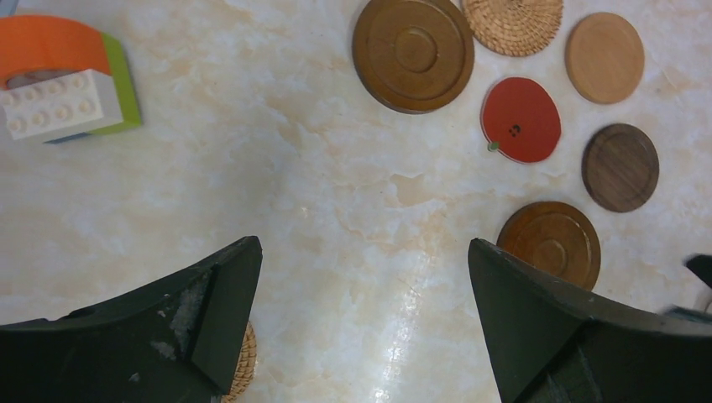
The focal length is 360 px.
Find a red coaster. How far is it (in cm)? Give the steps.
Position in the image: (520, 117)
Endpoints: (505, 155), (537, 83)
Size in pixels = √((537 − 505)² + (155 − 83)²) = 79 px
True size ≈ 7.8 cm
Distance from the camera = focal length × true size ÷ size in pixels = 360 × 7.8 ÷ 79 = 35.5 cm
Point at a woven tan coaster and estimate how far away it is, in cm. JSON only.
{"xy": [515, 25], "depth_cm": 33.7}
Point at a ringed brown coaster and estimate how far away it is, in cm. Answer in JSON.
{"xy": [414, 49], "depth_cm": 31.4}
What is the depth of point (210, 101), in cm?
28.5
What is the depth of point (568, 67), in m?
0.351
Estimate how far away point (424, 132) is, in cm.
32.3
